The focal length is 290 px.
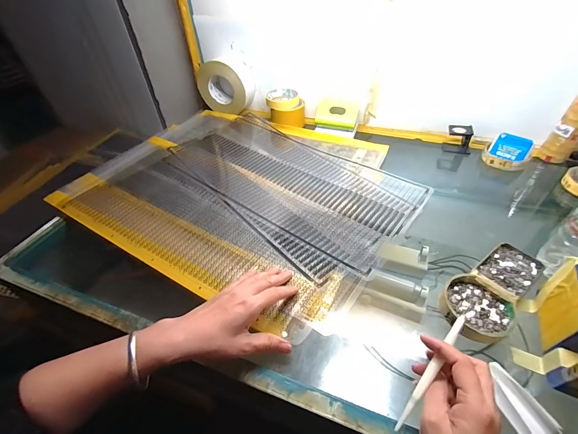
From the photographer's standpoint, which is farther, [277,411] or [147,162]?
[147,162]

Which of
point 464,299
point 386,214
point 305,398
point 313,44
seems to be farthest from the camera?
point 313,44

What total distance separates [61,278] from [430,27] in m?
0.955

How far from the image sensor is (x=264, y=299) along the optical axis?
0.333 metres

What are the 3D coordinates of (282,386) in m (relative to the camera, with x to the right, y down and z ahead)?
(-0.008, 0.192, 0.326)

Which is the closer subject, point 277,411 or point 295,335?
point 295,335

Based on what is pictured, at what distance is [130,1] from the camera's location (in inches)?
32.29

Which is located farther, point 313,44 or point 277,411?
point 313,44

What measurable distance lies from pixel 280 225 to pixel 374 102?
44.1 cm

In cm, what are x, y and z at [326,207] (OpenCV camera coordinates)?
(6.8, -1.7, 51.4)

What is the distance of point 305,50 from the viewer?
2.388 feet

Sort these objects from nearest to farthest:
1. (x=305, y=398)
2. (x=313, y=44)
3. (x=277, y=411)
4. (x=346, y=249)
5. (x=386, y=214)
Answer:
(x=305, y=398) < (x=346, y=249) < (x=386, y=214) < (x=277, y=411) < (x=313, y=44)

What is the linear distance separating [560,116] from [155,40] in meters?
1.059

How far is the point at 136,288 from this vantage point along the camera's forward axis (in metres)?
0.603

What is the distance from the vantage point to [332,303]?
1.244 feet

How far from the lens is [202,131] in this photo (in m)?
0.755

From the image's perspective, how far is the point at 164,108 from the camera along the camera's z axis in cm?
101.8

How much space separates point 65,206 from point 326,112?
0.591m

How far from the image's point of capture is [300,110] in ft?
2.404

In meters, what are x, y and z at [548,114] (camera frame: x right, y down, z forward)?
(0.541, -0.213, 0.601)

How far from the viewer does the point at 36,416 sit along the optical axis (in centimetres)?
24.4

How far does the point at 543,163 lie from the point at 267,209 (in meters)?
0.617

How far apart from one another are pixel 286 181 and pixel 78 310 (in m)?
0.398
